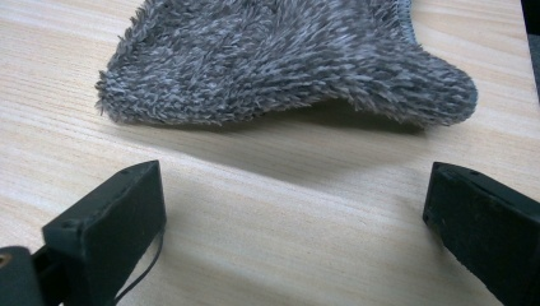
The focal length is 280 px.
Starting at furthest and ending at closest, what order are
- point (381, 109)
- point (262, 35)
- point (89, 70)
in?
point (89, 70), point (262, 35), point (381, 109)

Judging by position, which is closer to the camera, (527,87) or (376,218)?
(376,218)

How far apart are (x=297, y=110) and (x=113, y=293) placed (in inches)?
3.48

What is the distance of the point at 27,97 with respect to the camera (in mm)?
122

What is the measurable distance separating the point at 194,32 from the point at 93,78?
0.189ft

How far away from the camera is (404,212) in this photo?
0.097 meters

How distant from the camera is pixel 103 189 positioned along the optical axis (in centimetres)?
6.5

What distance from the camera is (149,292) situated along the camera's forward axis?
85 millimetres

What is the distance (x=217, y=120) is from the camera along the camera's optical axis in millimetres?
93

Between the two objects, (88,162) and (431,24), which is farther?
(431,24)

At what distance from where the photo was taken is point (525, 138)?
0.362 ft

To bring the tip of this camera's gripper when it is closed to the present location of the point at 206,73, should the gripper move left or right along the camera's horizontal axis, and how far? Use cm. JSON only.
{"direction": "left", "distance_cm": 3.0}

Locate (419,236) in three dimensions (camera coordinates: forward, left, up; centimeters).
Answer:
(9.3, -5.1, -2.8)

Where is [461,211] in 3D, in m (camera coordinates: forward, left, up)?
(0.070, -0.049, -0.015)

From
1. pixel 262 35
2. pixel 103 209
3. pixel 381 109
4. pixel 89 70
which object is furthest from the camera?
pixel 89 70

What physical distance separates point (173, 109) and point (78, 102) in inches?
2.34

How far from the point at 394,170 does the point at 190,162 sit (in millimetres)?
78

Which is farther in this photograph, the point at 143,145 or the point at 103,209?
the point at 143,145

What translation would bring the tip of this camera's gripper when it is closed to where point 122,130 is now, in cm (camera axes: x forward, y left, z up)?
(0.1, 6.9, 1.6)

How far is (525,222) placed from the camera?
5.5cm

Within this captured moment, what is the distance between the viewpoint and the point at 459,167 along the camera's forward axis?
77 mm

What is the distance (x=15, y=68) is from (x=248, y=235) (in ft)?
0.447

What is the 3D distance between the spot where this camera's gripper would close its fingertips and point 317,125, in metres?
0.021

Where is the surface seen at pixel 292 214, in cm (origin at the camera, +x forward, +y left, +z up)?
(9.7, -0.8, -2.2)

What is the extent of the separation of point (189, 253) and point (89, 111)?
7.7 cm

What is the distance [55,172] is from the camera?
105 millimetres

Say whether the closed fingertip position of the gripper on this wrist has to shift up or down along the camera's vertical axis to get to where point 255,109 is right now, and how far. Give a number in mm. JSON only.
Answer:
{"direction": "up", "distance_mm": 20}
